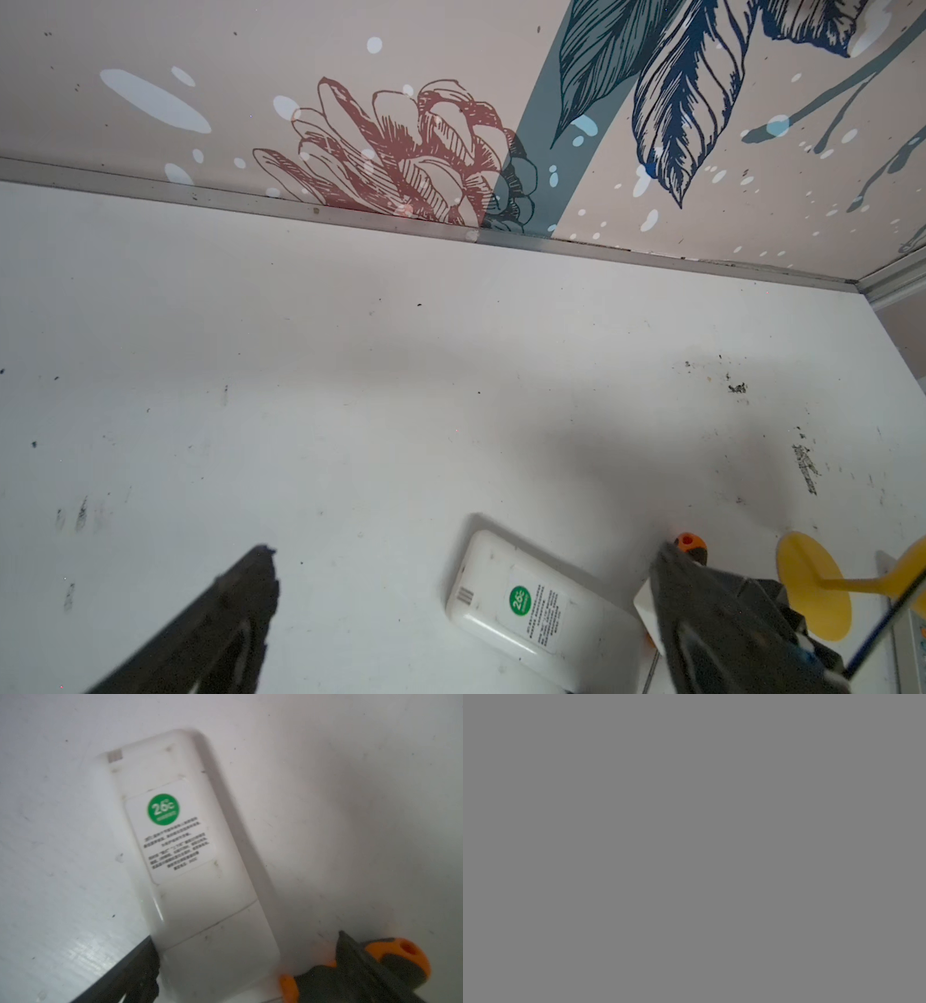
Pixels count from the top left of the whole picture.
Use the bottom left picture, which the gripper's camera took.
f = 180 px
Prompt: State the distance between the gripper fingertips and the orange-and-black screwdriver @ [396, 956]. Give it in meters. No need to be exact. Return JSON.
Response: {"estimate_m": 0.08}

